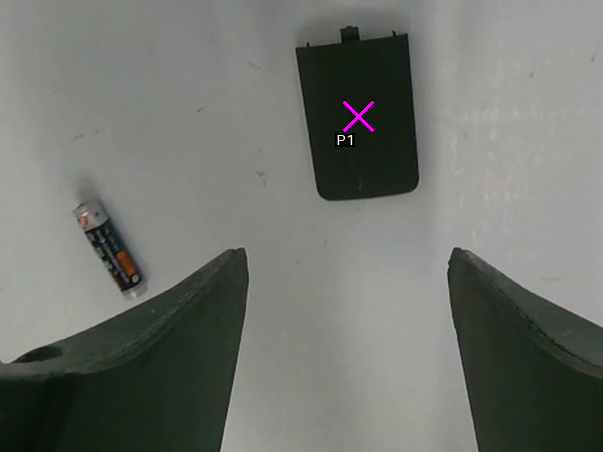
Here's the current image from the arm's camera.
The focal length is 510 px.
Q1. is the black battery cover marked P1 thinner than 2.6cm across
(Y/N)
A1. N

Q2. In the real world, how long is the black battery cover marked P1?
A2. About 6.1cm, I think.

